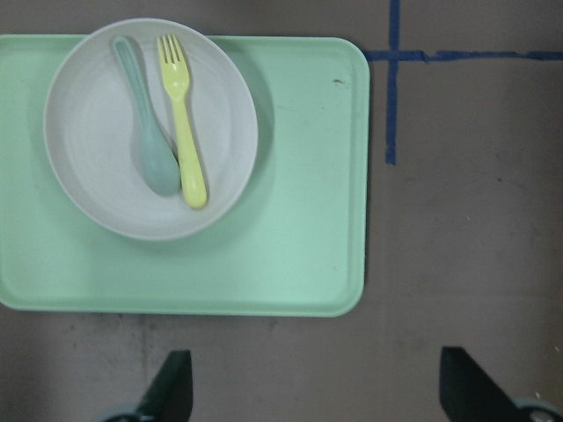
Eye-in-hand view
The camera sees pixel (153, 234) at a depth of 15.6 in.
The z-distance from the camera to pixel (307, 123) is 15.7 in.
As the crow flies, pixel (250, 169) to pixel (324, 236) is 3.9 in.
Pixel (31, 206) sits 15.9 in from the camera.
distance from pixel (28, 65) to pixel (31, 206) is roughly 5.3 in
The depth of pixel (250, 169) is 14.9 in.
The camera sees pixel (28, 65) at a depth of 15.3 in.
The camera sees pixel (324, 236) at a depth of 16.1 in.
